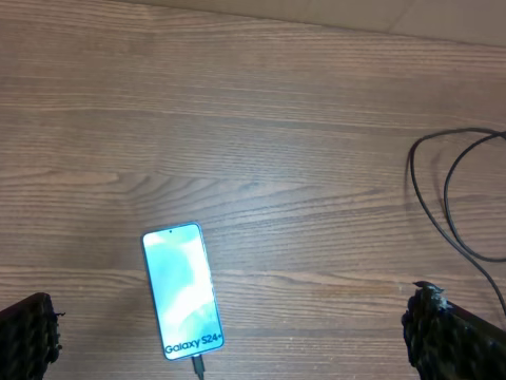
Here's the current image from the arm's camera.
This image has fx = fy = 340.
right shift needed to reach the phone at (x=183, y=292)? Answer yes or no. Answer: No.
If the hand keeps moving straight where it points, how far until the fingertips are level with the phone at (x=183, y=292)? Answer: 25.6cm.
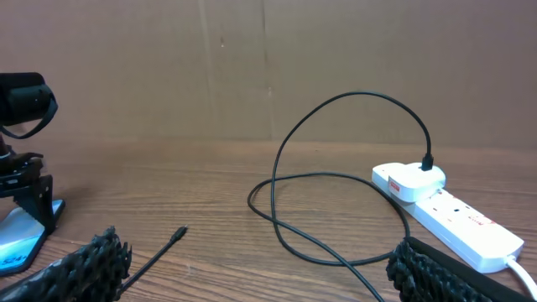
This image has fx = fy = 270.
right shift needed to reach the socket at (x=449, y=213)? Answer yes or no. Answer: Yes.
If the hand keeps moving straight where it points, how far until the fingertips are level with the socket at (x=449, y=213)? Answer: 20.4cm.
